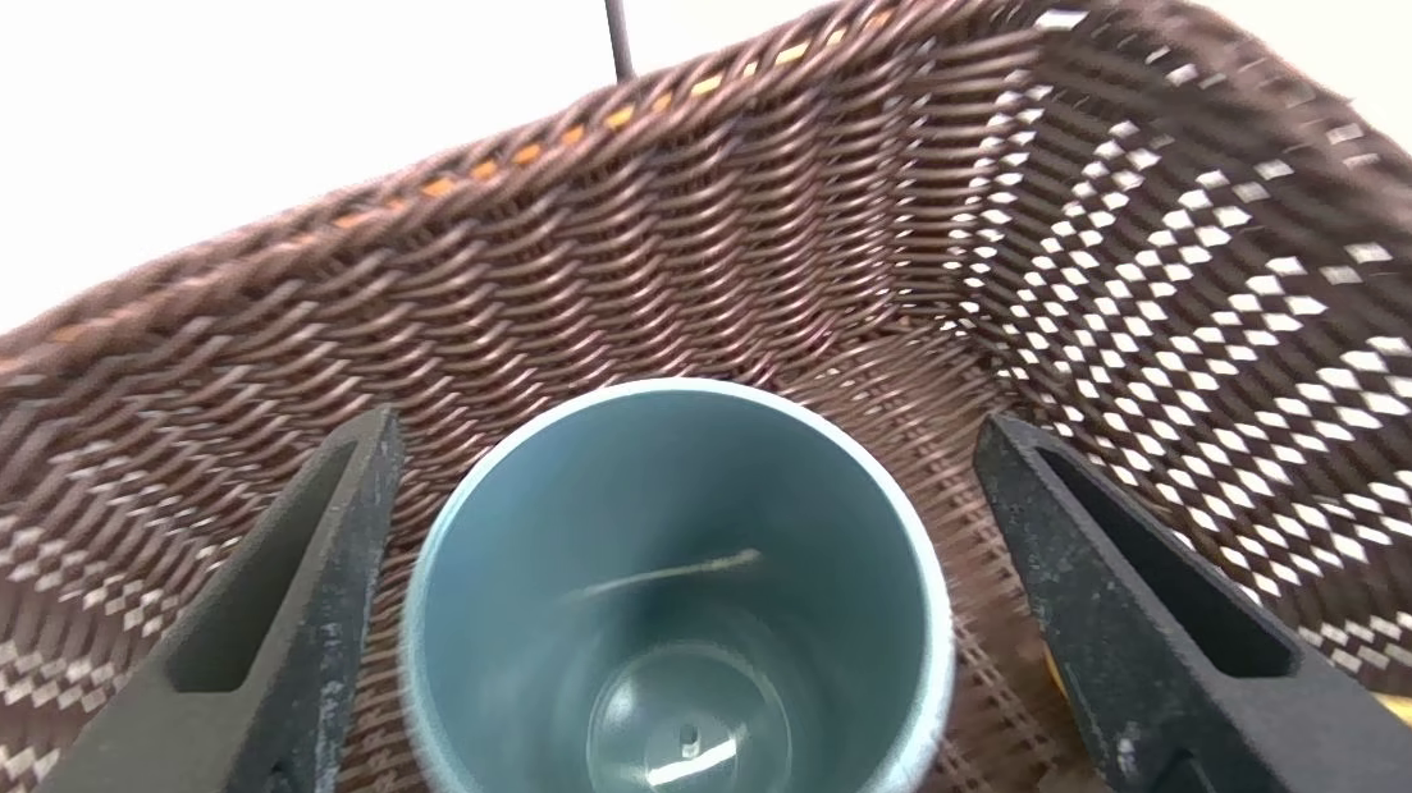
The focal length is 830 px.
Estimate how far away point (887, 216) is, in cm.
22.3
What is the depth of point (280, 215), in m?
0.17
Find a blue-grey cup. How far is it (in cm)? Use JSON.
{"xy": [680, 640], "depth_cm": 19.5}
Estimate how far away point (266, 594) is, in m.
0.09
